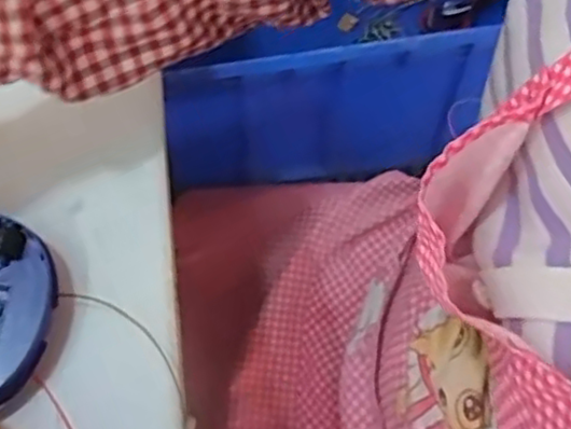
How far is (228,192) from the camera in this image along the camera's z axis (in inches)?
26.66

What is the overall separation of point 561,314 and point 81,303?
230 mm

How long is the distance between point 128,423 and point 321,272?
249 mm

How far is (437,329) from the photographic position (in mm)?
387

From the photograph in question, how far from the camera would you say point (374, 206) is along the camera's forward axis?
57.6cm

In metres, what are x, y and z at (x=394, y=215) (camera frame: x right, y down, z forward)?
(0.085, -0.002, 0.561)

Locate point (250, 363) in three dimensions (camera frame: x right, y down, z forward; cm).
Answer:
(-2.9, 11.2, 56.2)

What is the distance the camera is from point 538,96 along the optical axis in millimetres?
276

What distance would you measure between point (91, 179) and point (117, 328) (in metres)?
0.10

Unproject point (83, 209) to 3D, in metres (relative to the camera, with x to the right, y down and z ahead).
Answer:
(-0.119, -0.004, 0.403)

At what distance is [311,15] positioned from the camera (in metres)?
0.40

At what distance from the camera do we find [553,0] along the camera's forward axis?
0.29 metres

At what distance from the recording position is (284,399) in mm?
557

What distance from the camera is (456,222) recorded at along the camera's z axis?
0.32 meters

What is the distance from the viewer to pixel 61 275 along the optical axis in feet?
1.21

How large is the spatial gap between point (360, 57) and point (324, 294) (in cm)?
22.9

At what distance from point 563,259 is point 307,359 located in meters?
0.32
